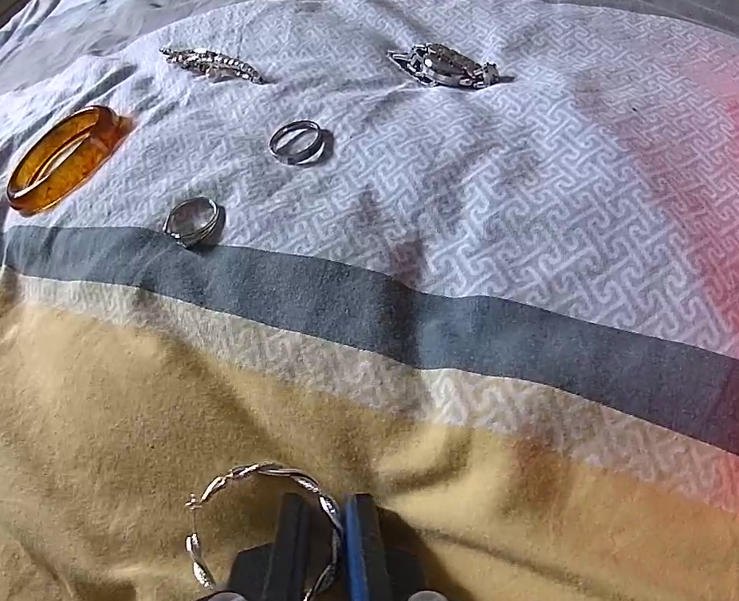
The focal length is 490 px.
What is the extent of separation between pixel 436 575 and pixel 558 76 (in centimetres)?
17.7

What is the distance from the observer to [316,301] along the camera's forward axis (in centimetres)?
13.5

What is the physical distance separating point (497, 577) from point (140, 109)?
0.263 metres

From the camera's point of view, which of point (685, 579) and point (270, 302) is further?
point (270, 302)

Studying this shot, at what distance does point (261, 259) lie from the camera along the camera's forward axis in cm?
14.8

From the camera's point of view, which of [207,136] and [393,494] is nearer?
[393,494]

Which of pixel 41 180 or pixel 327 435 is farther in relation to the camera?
pixel 41 180

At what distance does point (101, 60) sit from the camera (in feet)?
0.997

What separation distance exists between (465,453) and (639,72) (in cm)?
16.9

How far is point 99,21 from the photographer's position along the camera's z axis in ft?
1.402

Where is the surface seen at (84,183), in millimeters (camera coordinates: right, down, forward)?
(-131, -60, 200)

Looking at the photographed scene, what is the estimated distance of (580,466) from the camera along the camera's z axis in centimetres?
9.4

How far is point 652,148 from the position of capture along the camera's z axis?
0.139m

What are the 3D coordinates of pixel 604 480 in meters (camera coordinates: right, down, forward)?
(0.051, 0.036, 0.091)

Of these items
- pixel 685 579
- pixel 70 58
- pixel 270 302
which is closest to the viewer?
pixel 685 579

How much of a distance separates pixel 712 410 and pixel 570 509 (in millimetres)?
44

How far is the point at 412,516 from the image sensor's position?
98mm

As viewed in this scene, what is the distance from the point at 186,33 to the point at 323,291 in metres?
0.244

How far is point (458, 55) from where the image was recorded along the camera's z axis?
0.628ft

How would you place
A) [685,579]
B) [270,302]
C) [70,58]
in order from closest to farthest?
[685,579] < [270,302] < [70,58]

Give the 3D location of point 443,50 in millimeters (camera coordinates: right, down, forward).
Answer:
(34, -110, 194)

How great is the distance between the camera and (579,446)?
0.318 feet

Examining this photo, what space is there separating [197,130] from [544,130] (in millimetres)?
141
